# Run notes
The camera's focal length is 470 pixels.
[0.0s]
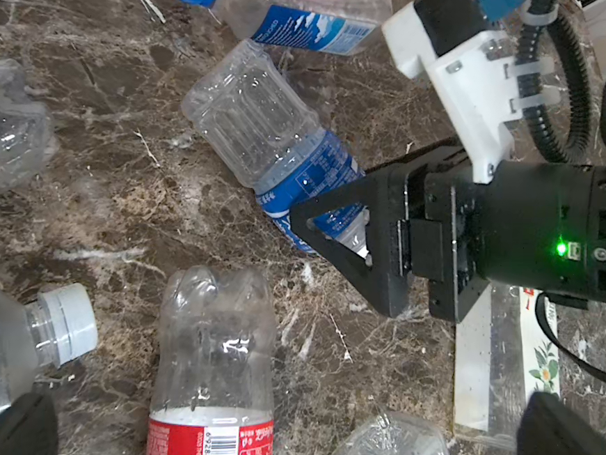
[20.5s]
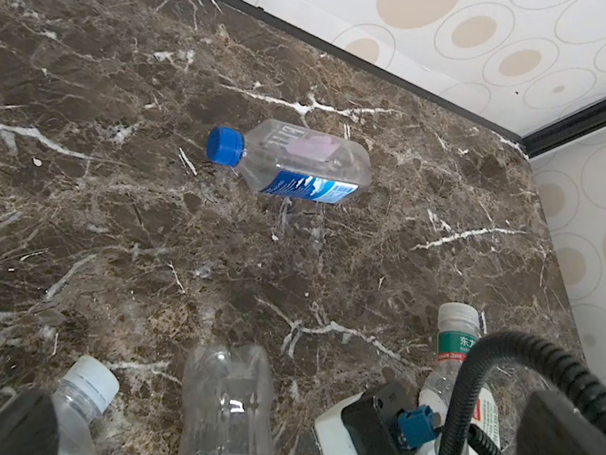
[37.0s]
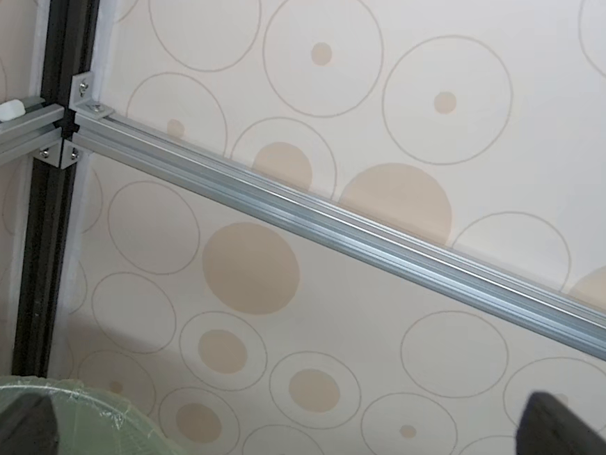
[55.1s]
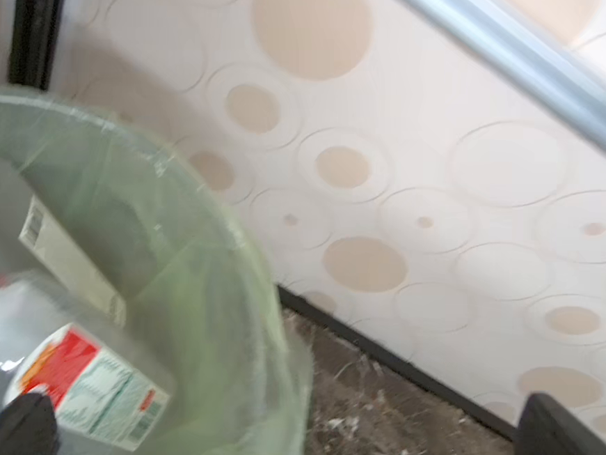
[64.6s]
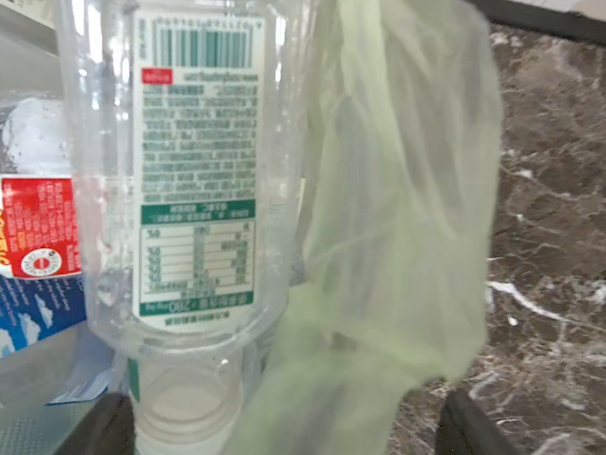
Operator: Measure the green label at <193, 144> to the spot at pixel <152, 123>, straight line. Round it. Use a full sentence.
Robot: The distance separating the green label at <193, 144> and the spot at pixel <152, 123> is roughly 1 cm.
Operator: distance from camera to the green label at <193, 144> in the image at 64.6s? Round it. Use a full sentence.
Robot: From the lens, the green label at <193, 144> in the image at 64.6s is about 10 cm away.
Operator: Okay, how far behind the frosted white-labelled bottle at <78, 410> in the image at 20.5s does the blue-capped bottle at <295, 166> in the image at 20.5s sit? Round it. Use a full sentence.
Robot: Subtracting the depth of the frosted white-labelled bottle at <78, 410> in the image at 20.5s from that of the blue-capped bottle at <295, 166> in the image at 20.5s gives 13 cm.
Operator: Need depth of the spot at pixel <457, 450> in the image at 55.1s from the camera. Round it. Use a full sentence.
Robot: The depth of the spot at pixel <457, 450> in the image at 55.1s is 69 cm.
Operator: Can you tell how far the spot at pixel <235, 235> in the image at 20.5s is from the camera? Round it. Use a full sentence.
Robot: The camera is separated from the spot at pixel <235, 235> in the image at 20.5s by 42 cm.
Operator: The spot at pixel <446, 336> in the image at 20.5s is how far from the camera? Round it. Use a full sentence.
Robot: Seen from the camera, the spot at pixel <446, 336> in the image at 20.5s lies at a depth of 50 cm.
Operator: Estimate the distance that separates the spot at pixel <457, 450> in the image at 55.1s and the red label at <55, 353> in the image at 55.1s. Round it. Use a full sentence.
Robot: Taking depth into account, the spot at pixel <457, 450> in the image at 55.1s and the red label at <55, 353> in the image at 55.1s are 59 cm apart.
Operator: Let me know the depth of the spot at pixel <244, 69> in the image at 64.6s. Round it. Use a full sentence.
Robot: Measured from the camera, the spot at pixel <244, 69> in the image at 64.6s is 9 cm away.
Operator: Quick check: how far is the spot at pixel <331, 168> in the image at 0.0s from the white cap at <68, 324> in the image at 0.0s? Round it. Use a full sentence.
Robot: A straight line from the spot at pixel <331, 168> in the image at 0.0s to the white cap at <68, 324> in the image at 0.0s would be 16 cm long.
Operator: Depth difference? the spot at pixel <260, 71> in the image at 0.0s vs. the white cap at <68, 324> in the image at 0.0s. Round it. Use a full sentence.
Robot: The offset in depth of the spot at pixel <260, 71> in the image at 0.0s relative to the white cap at <68, 324> in the image at 0.0s is 6 cm.
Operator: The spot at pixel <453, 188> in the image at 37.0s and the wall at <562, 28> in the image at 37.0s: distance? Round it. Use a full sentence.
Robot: The spot at pixel <453, 188> in the image at 37.0s and the wall at <562, 28> in the image at 37.0s are 15 cm apart.
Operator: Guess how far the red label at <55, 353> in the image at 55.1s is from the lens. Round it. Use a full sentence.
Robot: The camera sees the red label at <55, 353> in the image at 55.1s at a depth of 25 cm.
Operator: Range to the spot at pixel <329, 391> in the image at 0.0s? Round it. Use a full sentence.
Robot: Measured from the camera, the spot at pixel <329, 391> in the image at 0.0s is 33 cm away.
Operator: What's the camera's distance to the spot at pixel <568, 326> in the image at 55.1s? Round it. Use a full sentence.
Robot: The distance from the camera to the spot at pixel <568, 326> in the image at 55.1s is 60 cm.
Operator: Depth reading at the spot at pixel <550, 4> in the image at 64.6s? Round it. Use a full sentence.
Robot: The spot at pixel <550, 4> in the image at 64.6s lies at roughly 40 cm from the camera.
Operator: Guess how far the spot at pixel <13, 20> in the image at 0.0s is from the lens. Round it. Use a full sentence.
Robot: The camera sees the spot at pixel <13, 20> in the image at 0.0s at a depth of 25 cm.
